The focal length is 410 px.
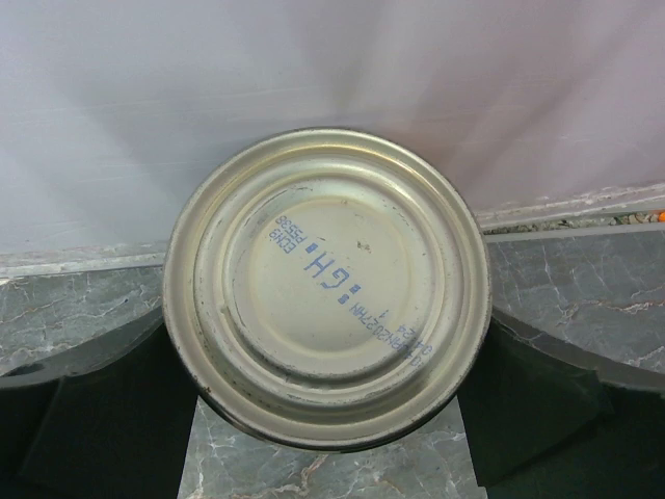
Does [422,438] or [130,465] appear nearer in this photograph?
[130,465]

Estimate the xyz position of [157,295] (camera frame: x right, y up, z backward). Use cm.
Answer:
(-9.0, -2.3, -20.7)

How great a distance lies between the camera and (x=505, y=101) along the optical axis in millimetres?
127

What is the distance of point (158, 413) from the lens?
0.328ft

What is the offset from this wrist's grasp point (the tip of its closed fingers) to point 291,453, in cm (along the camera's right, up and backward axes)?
(-1.7, -7.9, -4.0)

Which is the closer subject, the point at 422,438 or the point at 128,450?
the point at 128,450

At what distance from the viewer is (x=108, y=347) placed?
89 mm

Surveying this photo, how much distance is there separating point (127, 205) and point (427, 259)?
4.74 inches

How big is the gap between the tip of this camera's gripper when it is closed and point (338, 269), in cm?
5.0

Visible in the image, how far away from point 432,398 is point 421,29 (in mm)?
87

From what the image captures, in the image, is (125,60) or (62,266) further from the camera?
(62,266)

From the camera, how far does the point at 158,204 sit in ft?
0.526

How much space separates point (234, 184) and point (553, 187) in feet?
0.537

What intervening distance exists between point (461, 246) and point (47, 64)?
4.24 inches

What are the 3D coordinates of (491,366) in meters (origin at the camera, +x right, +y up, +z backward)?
(0.041, -0.030, -0.104)

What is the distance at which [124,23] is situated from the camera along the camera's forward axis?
8.4 centimetres

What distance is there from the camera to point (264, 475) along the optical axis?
18.7 cm

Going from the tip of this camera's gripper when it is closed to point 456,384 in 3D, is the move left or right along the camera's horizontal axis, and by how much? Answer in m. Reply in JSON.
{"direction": "right", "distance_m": 0.031}

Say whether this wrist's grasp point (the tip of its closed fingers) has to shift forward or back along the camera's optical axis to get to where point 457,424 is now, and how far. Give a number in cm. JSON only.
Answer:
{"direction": "forward", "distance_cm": 4.7}

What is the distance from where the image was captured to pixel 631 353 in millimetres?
210

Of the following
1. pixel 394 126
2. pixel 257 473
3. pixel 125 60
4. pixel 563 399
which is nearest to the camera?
pixel 563 399

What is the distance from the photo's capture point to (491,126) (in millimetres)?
139

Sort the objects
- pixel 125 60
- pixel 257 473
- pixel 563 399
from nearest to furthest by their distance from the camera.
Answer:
1. pixel 563 399
2. pixel 125 60
3. pixel 257 473

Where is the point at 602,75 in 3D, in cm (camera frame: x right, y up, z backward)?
(8.1, 5.3, -12.0)

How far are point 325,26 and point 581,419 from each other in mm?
93

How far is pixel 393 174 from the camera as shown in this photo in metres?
0.107

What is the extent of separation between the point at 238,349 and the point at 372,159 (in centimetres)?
5.9
